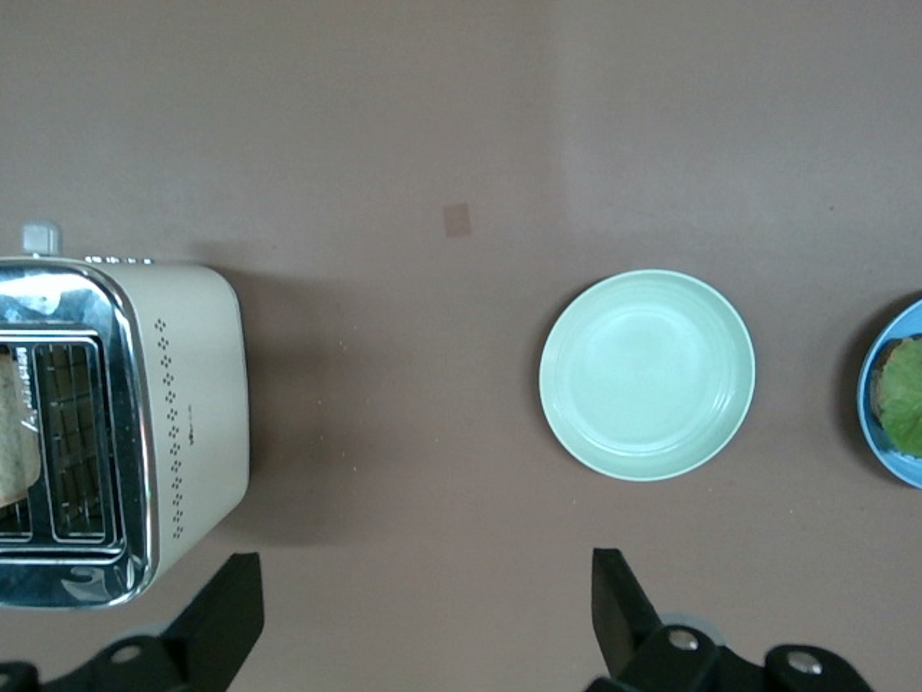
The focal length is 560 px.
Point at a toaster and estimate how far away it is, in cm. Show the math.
Position in the image: (126, 433)
Opposite edges: (124, 258), (124, 601)
Size in the image = 601 - 258 = 343 px
True size ~ 24.8 cm
Depth = focal length * true size / size in the image = 560 * 24.8 / 343 = 40.5 cm
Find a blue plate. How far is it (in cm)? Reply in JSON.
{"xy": [895, 457], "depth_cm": 52.3}
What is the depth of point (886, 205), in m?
0.51
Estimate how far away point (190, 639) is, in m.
0.11
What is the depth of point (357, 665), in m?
0.59
